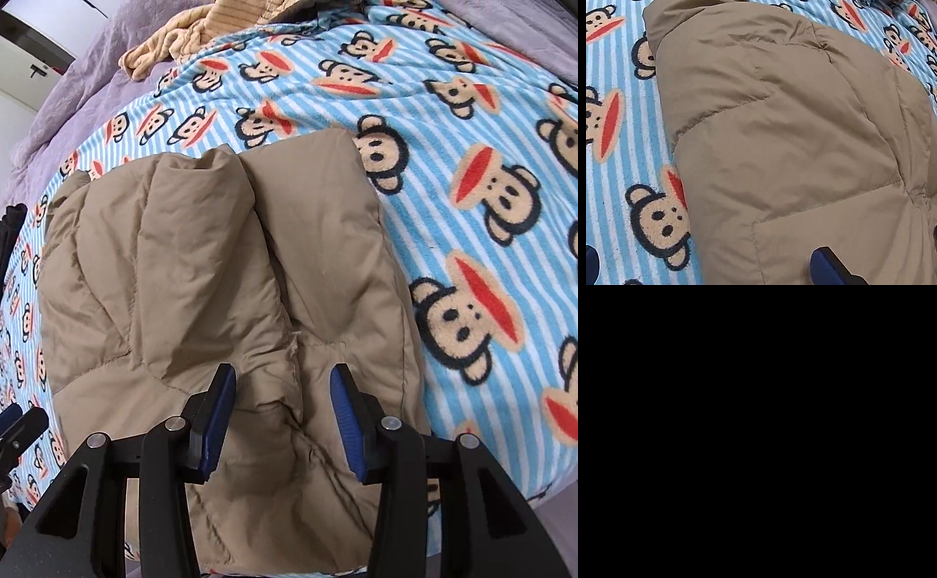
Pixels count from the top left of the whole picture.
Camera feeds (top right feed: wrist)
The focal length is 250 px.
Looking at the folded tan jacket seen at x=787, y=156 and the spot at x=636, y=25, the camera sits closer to the folded tan jacket seen at x=787, y=156.
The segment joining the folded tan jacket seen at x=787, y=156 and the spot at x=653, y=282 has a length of 151 millimetres.
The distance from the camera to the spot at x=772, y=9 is 201 millimetres.
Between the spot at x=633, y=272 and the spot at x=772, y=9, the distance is 256 millimetres.
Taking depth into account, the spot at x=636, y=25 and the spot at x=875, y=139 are 308 millimetres apart.
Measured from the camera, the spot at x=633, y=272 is 171 millimetres away.
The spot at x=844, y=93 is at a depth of 170 millimetres.
